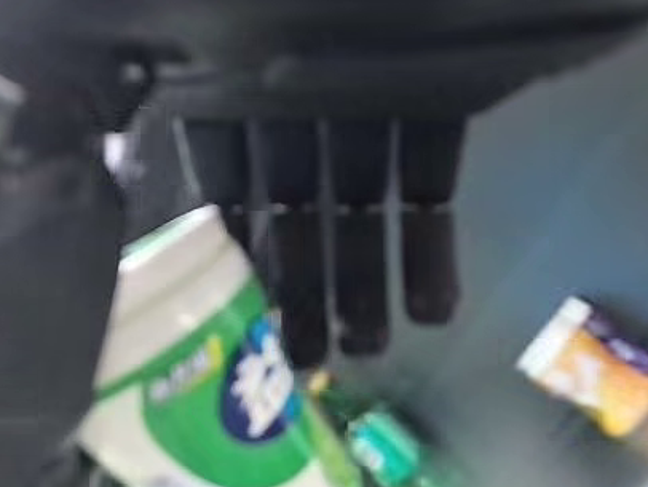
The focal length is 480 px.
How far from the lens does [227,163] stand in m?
0.114

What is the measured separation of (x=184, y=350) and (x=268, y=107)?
4.1 cm

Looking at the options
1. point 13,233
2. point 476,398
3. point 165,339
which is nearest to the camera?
point 13,233

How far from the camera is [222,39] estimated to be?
2.19 inches

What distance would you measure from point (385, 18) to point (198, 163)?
7.2 cm

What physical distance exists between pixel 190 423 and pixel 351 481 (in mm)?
41

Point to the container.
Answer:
(225, 452)

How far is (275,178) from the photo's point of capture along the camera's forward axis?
0.343ft

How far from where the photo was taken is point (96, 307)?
61 mm

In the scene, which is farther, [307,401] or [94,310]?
[307,401]

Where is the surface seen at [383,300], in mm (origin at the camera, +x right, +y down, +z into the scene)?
(15, 14, 116)

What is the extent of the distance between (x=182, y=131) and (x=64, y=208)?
61 millimetres

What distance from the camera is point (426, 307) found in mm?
112

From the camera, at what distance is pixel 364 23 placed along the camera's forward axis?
0.052m

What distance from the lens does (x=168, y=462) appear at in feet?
0.261

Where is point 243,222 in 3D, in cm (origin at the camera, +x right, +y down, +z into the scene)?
(-2.0, -0.5, 11.8)

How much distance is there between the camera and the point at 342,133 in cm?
9.9

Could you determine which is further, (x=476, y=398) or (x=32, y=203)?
(x=476, y=398)
